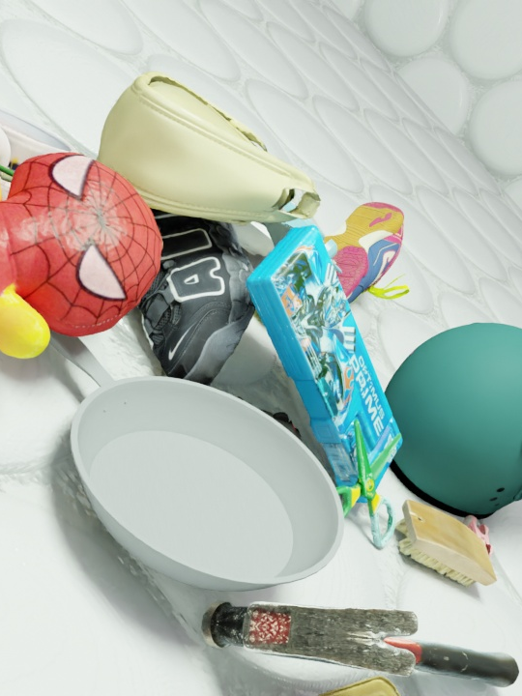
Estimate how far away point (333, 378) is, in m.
0.775
